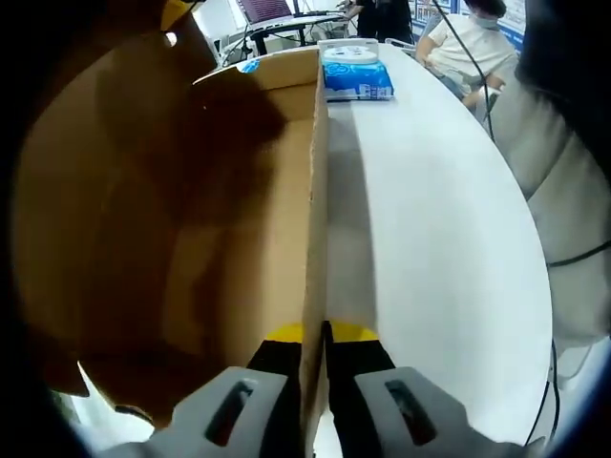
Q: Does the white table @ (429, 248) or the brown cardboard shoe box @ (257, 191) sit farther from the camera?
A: Probably the brown cardboard shoe box.
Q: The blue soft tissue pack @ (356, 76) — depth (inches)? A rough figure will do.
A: I'd say 8 inches.
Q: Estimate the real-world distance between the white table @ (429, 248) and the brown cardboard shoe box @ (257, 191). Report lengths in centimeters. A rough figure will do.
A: Best guess: 15 centimeters.
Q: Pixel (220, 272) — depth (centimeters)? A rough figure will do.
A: Its depth is about 14 centimeters.
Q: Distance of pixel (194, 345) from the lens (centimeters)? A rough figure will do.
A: 12 centimeters from the camera.
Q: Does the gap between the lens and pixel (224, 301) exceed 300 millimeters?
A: No.
